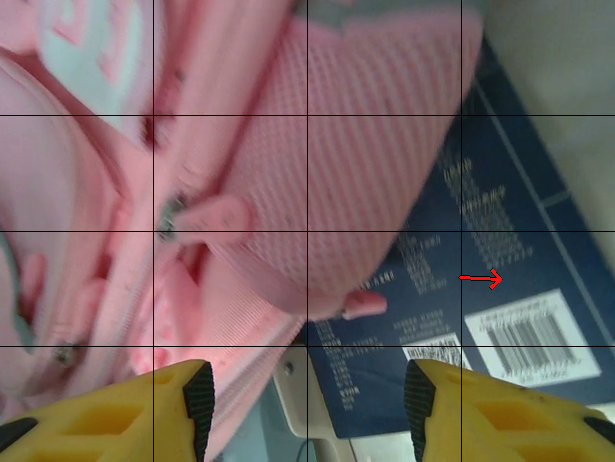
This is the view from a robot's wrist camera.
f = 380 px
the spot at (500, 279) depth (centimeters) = 13.6
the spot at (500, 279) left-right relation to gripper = right
